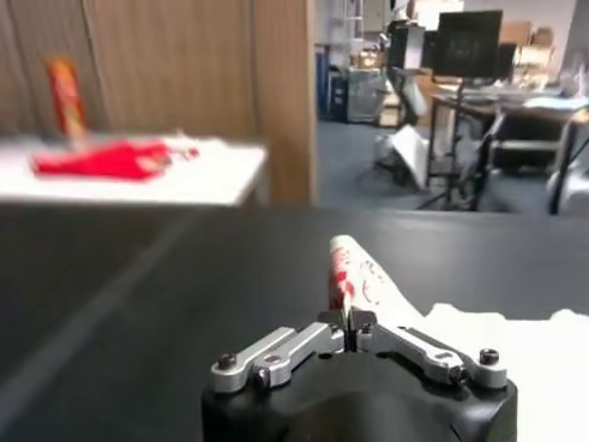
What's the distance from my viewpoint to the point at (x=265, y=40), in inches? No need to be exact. The point at (x=265, y=40) sits about 46 in away.
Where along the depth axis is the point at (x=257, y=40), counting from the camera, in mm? Maybe 1275 mm.
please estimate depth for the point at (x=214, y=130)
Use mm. It's about 1404 mm away.
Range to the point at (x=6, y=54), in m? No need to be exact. 1.50 m or so.
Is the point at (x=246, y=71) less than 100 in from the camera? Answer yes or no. Yes
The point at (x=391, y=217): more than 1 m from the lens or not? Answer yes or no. No
